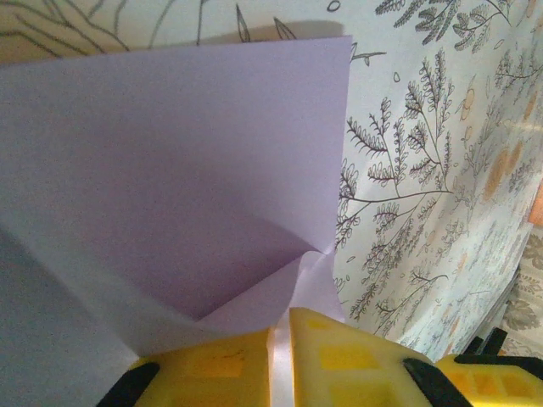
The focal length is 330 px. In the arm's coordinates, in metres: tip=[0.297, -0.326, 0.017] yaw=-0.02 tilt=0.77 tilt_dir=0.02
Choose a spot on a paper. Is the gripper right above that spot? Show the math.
Paper: pixel (168, 178)
Where the gripper would land: (280, 324)
Error right in the image ≈ -0.025 m
Error up in the image ≈ 0.051 m
Image right, in the arm's axes = (cos(yaw), sin(yaw)) = (cos(-0.02), sin(-0.02)) = (1.000, -0.020)
Image up, in the arm's axes = (-sin(yaw), cos(yaw)) = (0.020, 1.000)
Move = error right * image right + error up * image up = -0.025 * (1.000, -0.020) + 0.051 * (0.020, 1.000) = (-0.024, 0.051) m
New position = tip + move = (0.297, -0.326) + (-0.024, 0.051) = (0.273, -0.275) m
Distance to move = sqrt((-0.024)^2 + 0.051^2) = 0.056 m
Lined up (within 0.02 m)? 0.056 >= 0.02, so no
